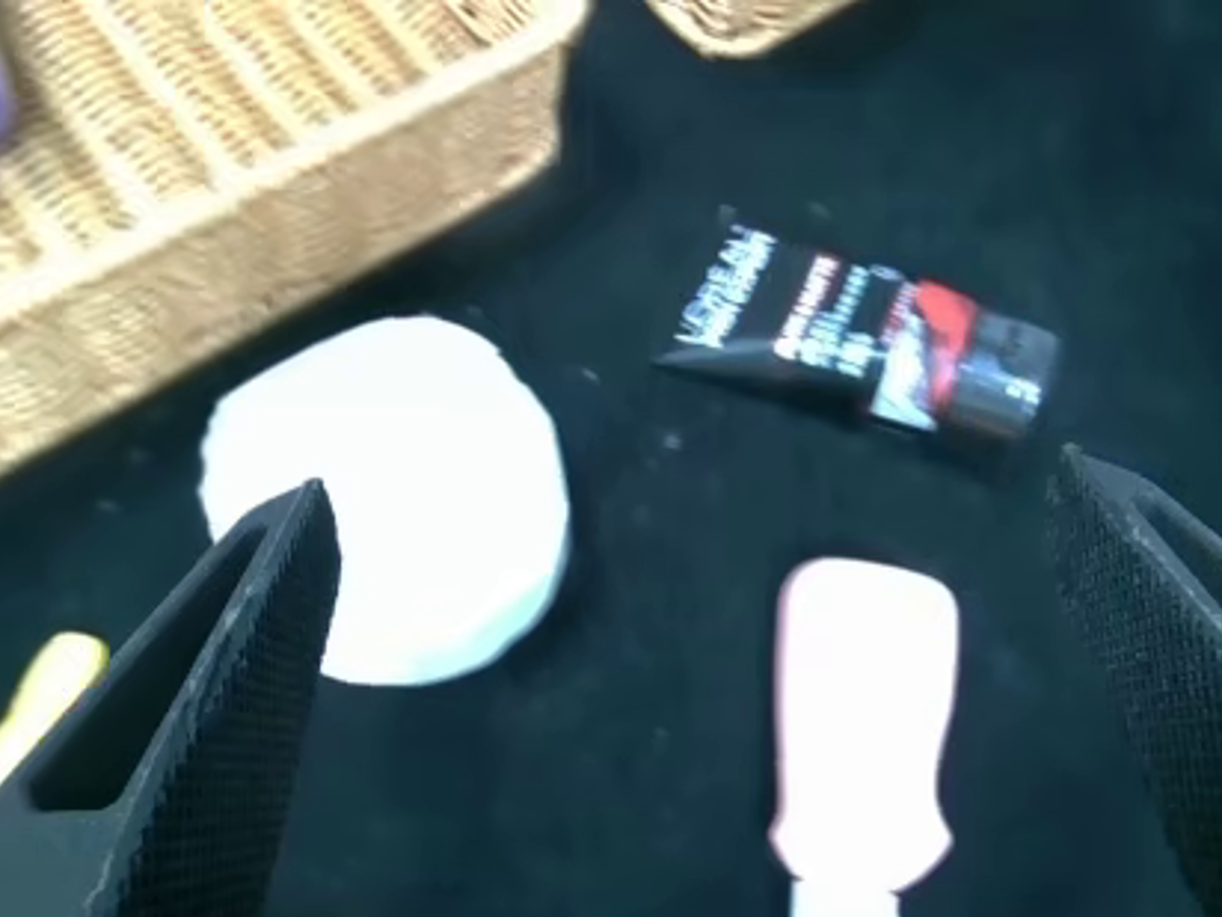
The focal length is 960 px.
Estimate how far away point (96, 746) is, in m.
0.080
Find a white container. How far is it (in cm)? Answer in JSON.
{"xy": [864, 612], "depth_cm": 28.7}
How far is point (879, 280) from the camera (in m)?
0.326
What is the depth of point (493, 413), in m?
0.283
